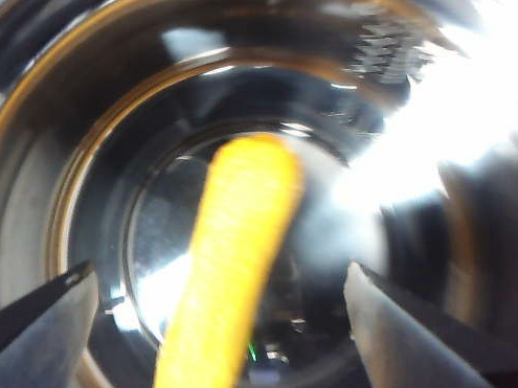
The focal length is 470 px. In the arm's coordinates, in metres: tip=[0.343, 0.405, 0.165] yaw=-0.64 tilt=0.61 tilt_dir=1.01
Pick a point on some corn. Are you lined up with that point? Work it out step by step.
Corn: pixel (229, 278)
Going straight down, the gripper lands at: (228, 279)
Offset right in the image: about 0.001 m
Offset up in the image: about 0.001 m
Image right, in the arm's axes = (cos(yaw), sin(yaw)) = (cos(-0.64), sin(-0.64)) = (0.802, -0.597)
Image up, in the arm's axes = (-sin(yaw), cos(yaw)) = (0.597, 0.802)
Move = offset right * image right + offset up * image up = 0.001 * (0.802, -0.597) + 0.001 * (0.597, 0.802) = (0.001, 0.000) m
Target = tip + move = (0.343, 0.405) + (0.001, 0.000) = (0.344, 0.405) m
Distance to move = sqrt(0.001^2 + 0.000^2) = 0.001 m
Lined up (within 0.02 m)? 0.001 < 0.02, so yes
